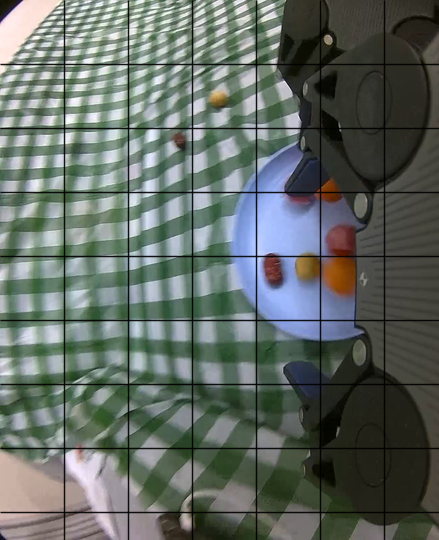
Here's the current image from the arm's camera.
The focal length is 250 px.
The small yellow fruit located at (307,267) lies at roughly 8.9 inches from the camera.
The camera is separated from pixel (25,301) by 13.8 inches.
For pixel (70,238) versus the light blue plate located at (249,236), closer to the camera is the light blue plate located at (249,236).
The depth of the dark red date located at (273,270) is 9.7 inches.
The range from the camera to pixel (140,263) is 16.4 inches.
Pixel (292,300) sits 9.5 inches from the camera.
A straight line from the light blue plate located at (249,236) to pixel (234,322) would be 4.0 inches long.
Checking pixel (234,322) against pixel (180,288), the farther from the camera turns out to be pixel (180,288).
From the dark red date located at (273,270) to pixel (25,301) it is 16.9 inches.
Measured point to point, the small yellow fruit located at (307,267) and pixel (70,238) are 16.5 inches apart.
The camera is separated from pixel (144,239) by 16.3 inches.
